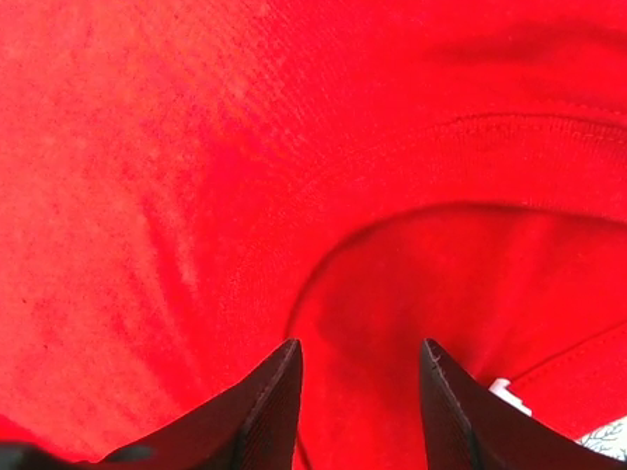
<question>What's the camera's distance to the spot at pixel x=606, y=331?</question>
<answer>That's 138mm.</answer>
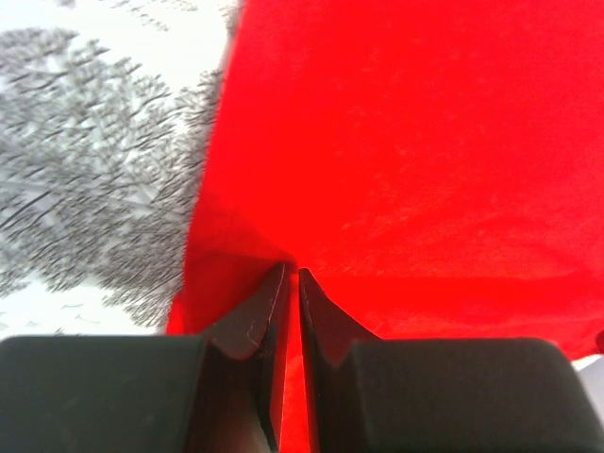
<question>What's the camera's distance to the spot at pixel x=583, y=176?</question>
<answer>That's 176mm.</answer>
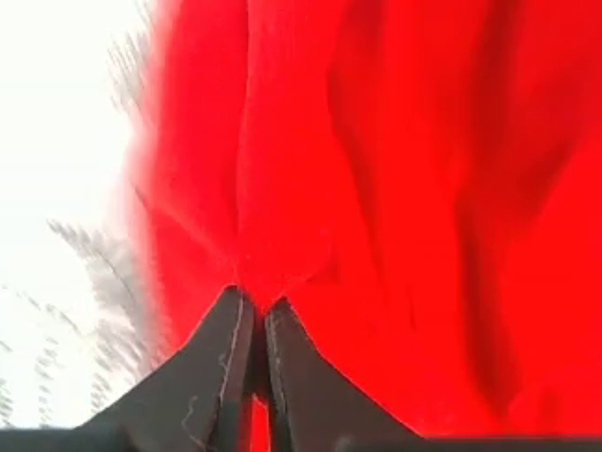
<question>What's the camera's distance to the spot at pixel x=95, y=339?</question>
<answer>That's 298mm.</answer>
